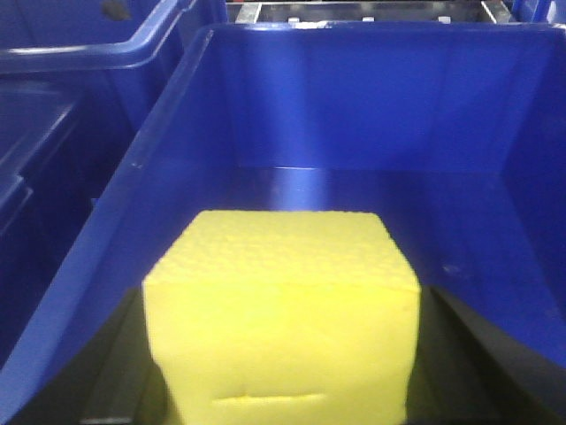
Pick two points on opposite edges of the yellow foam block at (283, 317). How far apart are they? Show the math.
Physical size: about 5.2 cm
Edge pixels: (147, 317), (417, 317)
Size in the image = 417 - 147 = 270 px
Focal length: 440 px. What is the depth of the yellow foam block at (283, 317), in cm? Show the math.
Depth = focal length * physical size / size in the image = 440 * 5.2 / 270 = 8.5 cm
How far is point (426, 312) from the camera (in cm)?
9.2
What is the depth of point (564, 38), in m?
0.399
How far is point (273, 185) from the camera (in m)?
0.502
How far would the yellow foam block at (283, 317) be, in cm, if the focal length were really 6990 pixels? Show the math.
Depth = focal length * physical size / size in the image = 6990 * 5.2 / 270 = 134.6 cm
